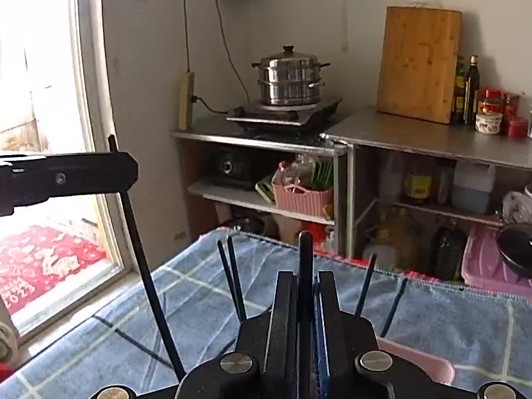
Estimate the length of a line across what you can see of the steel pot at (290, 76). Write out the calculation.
Actual size ≈ 23.1 cm
Edges: (258, 77), (319, 75)
Apparent size = √((319 - 258)² + (77 - 75)²) = 61 px
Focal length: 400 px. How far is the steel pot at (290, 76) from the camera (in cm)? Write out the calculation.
Distance from the camera = focal length · actual size / apparent size = 400 · 23.1 / 61 = 151.5 cm
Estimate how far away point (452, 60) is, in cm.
135.7
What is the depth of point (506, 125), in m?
1.295
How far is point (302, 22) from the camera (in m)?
1.653
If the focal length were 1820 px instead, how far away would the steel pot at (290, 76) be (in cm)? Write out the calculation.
Distance from the camera = focal length · actual size / apparent size = 1820 · 23.1 / 61 = 689.2 cm
